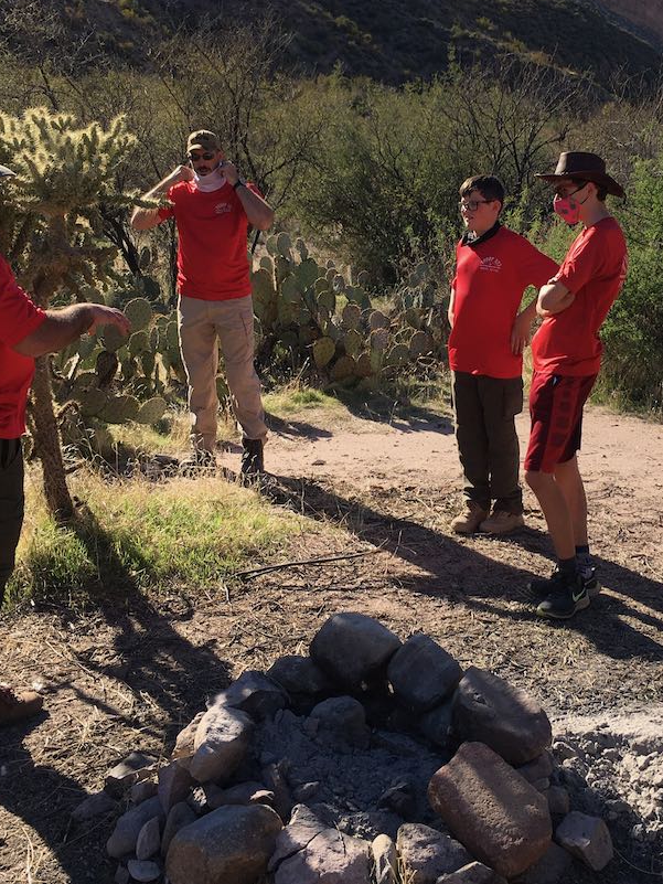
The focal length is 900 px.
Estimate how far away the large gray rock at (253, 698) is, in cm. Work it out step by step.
Edges: (234, 680), (274, 716)
Actual span: about 17.4 cm
Span in pixels = sqrt((274 - 234)^2 + (716 - 680)^2) = 54 px
Depth = focal length * actual span / span in pixels = 900 * 17.4 / 54 = 290.0 cm
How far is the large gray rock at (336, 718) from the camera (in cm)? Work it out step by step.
Edges: (304, 723), (367, 723)
Actual span: about 20.6 cm
Span in pixels = 367 - 304 = 63 px
Depth = focal length * actual span / span in pixels = 900 * 20.6 / 63 = 294.3 cm
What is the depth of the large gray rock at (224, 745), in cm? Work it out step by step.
Edges: (227, 706), (212, 783)
Actual span: about 23.1 cm
Span in pixels = sqrt((227 - 212)^2 + (783 - 706)^2) = 78 px
Depth = focal length * actual span / span in pixels = 900 * 23.1 / 78 = 266.5 cm
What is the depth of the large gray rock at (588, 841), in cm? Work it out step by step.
Edges: (563, 817), (613, 858)
Actual span: about 18.4 cm
Span in pixels = sqrt((613 - 563)^2 + (858 - 817)^2) = 65 px
Depth = focal length * actual span / span in pixels = 900 * 18.4 / 65 = 254.8 cm
